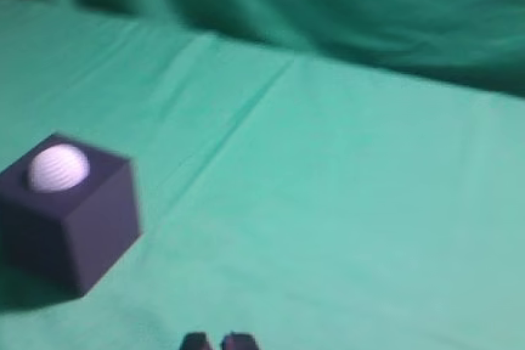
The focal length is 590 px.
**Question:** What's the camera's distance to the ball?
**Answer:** 17.4 inches.

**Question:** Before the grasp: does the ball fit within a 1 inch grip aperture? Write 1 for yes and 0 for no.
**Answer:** 0

